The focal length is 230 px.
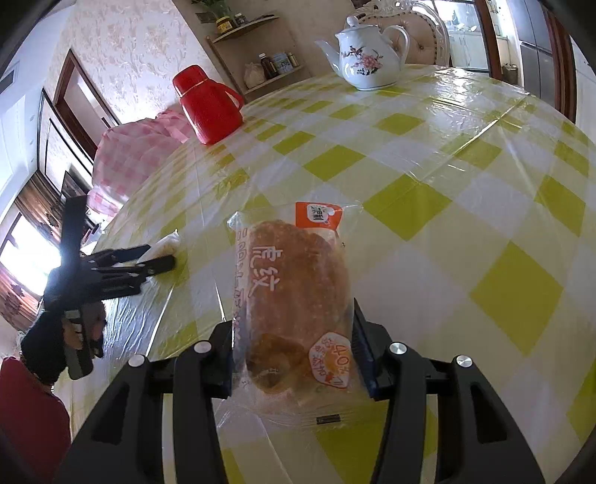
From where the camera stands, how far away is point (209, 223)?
27.0cm

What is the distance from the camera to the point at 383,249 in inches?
5.83

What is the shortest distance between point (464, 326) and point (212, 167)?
0.454 meters

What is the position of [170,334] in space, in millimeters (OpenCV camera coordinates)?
(-120, 85, 178)

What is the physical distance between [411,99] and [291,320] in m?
0.387

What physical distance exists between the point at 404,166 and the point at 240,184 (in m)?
0.212

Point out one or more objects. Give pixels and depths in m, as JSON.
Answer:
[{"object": "wrapped bread loaf", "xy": [298, 291], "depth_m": 0.088}, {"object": "wrapper", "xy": [168, 244], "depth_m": 0.250}, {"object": "pink checked cloth", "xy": [138, 149], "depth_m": 0.950}]

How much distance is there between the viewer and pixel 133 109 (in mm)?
1086

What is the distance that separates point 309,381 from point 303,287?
1.45 inches

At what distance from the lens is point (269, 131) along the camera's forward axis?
412 millimetres

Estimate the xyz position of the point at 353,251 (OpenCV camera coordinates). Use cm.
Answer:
(3.9, 0.6, 15.9)

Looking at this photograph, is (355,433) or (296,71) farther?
(296,71)

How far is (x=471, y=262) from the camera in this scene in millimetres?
113

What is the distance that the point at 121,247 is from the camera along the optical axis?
0.404m

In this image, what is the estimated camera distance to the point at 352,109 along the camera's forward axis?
1.093ft

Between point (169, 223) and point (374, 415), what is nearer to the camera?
point (374, 415)

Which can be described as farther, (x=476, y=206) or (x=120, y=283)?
(x=120, y=283)

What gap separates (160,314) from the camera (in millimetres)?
202
